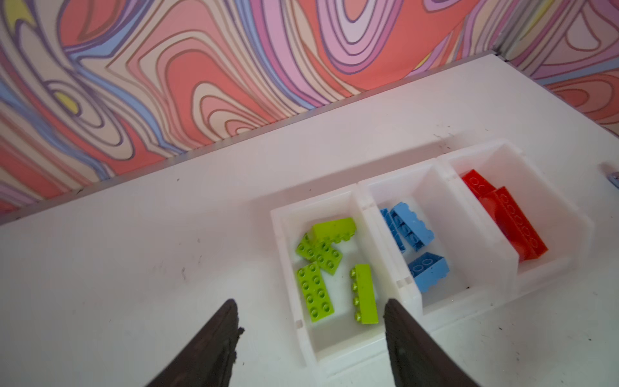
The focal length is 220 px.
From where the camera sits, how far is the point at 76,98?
1.055 ft

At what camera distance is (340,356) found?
23.0 cm

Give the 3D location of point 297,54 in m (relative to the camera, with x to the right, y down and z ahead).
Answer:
(-0.027, -0.237, 0.405)

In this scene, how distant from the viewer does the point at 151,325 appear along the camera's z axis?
11.43 inches

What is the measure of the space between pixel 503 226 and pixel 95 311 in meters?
0.590

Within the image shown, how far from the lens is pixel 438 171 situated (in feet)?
0.972

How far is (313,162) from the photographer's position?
1.352 ft

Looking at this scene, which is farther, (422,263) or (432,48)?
(432,48)

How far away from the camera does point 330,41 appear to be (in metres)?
0.413

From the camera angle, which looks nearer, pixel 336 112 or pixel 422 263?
pixel 422 263

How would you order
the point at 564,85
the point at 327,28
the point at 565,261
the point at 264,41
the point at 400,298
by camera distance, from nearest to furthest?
the point at 400,298
the point at 565,261
the point at 264,41
the point at 327,28
the point at 564,85

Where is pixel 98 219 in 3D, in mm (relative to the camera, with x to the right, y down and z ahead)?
(-364, 48, 369)

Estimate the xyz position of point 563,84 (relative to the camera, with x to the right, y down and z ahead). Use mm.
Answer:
(606, -236, 519)

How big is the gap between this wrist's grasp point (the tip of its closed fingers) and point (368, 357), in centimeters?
19.5

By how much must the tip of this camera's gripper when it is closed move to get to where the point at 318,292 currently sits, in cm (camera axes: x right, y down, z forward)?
(1.0, 7.4, 18.9)

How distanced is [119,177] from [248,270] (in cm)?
33.8

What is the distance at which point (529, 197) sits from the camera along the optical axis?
30.7 centimetres

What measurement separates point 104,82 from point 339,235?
1.329 feet

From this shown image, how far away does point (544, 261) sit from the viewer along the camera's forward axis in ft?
0.915

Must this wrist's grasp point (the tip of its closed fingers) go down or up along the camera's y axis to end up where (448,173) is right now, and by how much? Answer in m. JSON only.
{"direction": "up", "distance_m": 0.071}

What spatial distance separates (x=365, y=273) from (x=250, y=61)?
37.4 centimetres

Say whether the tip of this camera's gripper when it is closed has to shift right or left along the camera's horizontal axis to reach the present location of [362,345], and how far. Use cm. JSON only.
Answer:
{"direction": "right", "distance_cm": 5.6}

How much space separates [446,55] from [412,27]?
0.525 ft

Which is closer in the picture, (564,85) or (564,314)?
(564,314)

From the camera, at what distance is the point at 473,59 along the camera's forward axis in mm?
565

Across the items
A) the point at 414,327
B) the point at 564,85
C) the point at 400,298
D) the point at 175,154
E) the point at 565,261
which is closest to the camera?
the point at 414,327

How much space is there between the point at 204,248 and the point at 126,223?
0.493ft
